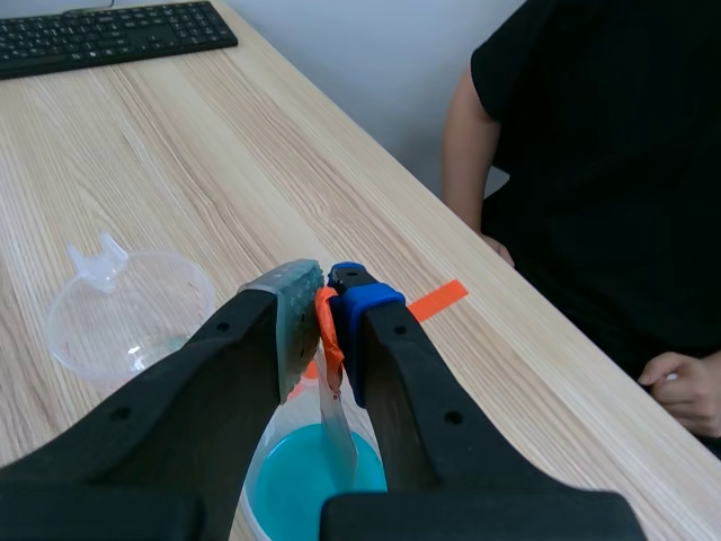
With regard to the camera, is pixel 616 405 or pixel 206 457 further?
pixel 616 405

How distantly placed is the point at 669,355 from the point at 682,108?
293mm

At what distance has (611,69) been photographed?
0.491 meters

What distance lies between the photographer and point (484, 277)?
17.30 inches

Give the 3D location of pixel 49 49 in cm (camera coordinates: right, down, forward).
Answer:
(-39.8, -27.4, 54.4)

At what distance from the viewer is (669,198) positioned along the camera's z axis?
0.494 meters

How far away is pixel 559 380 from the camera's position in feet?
1.244

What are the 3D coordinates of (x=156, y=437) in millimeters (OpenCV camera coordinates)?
(-30, 24, 61)

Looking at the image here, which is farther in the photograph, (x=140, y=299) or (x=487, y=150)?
(x=487, y=150)

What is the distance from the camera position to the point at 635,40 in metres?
0.470

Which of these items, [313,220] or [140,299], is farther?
[313,220]

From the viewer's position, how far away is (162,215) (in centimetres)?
42.6

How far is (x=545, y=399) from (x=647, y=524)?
0.107m

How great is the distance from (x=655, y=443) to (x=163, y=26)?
761mm

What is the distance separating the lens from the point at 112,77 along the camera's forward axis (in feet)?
1.805

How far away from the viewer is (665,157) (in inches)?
18.93

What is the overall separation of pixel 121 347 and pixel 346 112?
0.657m

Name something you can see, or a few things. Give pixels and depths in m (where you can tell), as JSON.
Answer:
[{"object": "blue cup", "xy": [300, 491], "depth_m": 0.274}, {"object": "strip", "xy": [339, 434]}, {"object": "empty cup", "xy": [124, 311], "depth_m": 0.316}]
